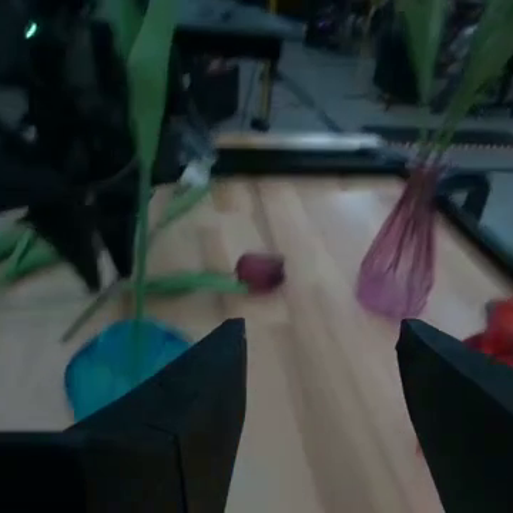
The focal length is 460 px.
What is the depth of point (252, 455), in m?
0.287
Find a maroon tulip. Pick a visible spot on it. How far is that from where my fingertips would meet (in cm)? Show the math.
Where the fingertips would meet: at (328, 336), depth ≈ 10.9 cm
Maroon tulip: at (258, 268), depth ≈ 41.9 cm
Forward = object depth - fingertip depth = 41.9 - 10.9 = 31.0 cm
Right of the fingertips ≈ -3.3 cm
Down from the fingertips ≈ -0.9 cm
Straight-line distance = sqrt(forward^2 + right^2 + down^2) = sqrt(31.0^2 + (-3.3)^2 + (-0.9)^2) = 31.2 cm
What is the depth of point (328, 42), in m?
5.088
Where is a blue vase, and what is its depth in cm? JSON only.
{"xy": [103, 372], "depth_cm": 22.9}
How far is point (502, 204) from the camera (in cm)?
261.5
